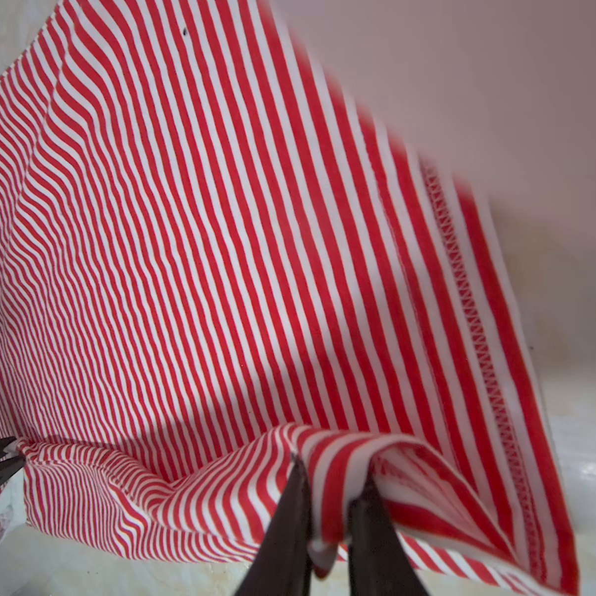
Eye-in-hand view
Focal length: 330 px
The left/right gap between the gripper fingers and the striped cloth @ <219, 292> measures 5.7 cm left.
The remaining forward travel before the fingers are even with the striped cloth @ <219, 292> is 8.6 cm.
